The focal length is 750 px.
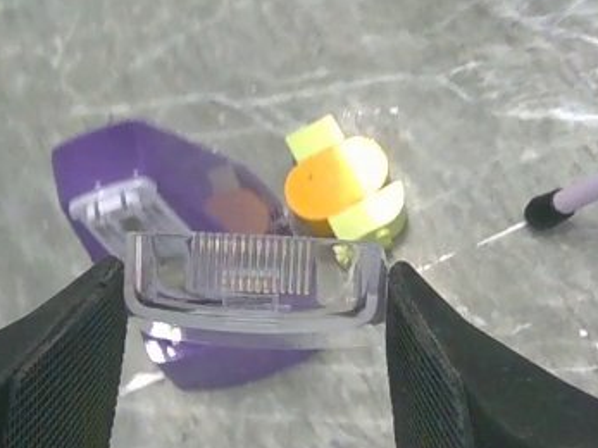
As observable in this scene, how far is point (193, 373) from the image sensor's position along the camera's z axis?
416mm

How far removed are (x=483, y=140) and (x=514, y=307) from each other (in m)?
0.104

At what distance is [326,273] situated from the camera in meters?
0.141

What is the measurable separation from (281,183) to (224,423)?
0.488 feet

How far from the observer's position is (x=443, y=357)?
9.6cm

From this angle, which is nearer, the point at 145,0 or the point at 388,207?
the point at 388,207

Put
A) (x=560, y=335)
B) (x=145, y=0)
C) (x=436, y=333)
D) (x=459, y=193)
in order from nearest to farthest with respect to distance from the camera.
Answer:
(x=436, y=333), (x=560, y=335), (x=459, y=193), (x=145, y=0)

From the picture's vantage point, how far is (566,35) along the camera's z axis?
47.4cm

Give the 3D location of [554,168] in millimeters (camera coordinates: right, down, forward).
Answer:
(153, -34, 449)

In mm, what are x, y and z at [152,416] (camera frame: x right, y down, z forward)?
(-86, 112, 444)

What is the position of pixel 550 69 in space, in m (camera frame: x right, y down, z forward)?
(0.158, -0.097, 0.468)

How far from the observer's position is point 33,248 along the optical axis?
49.0 cm

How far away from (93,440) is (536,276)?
354 millimetres

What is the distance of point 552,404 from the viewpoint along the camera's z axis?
8.0 cm

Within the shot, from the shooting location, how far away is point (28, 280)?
0.485 meters

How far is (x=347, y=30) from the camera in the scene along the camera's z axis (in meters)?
0.502

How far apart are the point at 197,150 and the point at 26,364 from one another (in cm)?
23.3

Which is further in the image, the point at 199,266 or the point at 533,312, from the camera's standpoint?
the point at 533,312

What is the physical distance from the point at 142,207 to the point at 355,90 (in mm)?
246

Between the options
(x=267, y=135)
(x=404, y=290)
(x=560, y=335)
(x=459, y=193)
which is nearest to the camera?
(x=404, y=290)

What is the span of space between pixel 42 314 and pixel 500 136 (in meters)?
0.390

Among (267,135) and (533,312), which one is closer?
(533,312)

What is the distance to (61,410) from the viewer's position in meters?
0.103
